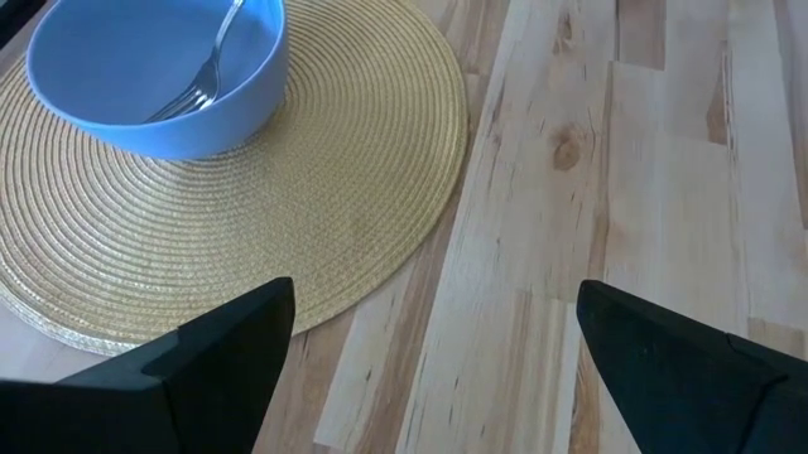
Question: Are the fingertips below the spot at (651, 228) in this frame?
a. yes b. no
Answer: a

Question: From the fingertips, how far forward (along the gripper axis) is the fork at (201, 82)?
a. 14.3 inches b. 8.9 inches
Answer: b

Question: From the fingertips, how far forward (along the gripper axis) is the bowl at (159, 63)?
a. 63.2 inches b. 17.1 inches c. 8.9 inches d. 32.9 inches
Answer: c

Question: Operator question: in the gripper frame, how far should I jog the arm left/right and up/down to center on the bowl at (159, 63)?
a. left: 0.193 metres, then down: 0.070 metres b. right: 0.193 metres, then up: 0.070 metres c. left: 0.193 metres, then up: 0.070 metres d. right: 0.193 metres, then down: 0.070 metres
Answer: c

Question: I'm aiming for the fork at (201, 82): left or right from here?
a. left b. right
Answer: a

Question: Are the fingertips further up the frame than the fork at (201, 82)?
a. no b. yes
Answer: a

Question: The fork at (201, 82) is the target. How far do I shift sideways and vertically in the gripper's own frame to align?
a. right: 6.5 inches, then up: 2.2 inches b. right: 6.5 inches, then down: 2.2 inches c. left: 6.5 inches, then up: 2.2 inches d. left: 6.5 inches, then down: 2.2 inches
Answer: c

